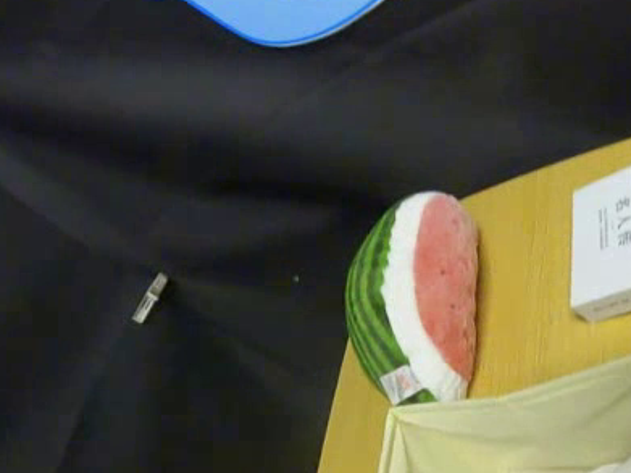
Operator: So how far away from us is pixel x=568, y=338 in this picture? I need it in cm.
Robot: 47.3cm
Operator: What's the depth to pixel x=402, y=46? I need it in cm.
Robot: 71.2cm
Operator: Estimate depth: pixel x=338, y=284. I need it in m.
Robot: 1.081m
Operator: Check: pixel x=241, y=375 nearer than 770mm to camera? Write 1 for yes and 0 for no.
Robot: 0
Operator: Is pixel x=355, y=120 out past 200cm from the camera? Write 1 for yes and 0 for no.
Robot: 0
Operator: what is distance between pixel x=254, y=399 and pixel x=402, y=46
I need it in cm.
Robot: 81.8cm
